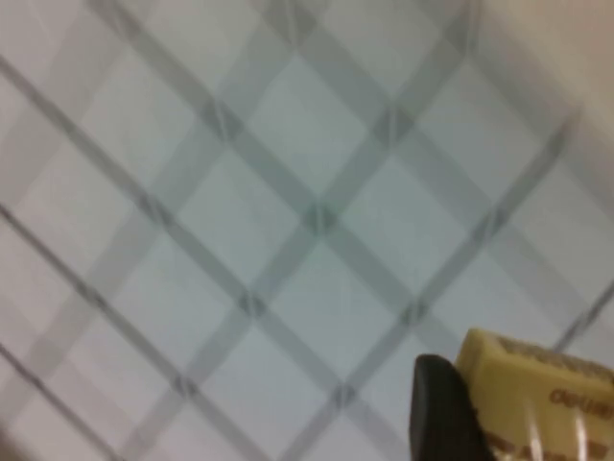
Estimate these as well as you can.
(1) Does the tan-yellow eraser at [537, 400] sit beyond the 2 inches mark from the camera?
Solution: yes
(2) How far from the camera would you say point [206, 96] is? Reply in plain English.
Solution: Its depth is about 9.6 inches.
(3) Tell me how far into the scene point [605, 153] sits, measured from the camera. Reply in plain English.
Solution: Somewhere near 9.3 inches.
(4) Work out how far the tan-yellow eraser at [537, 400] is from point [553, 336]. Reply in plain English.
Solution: Best guess: 6.4 inches.
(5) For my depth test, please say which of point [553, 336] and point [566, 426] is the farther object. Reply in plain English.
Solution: point [553, 336]
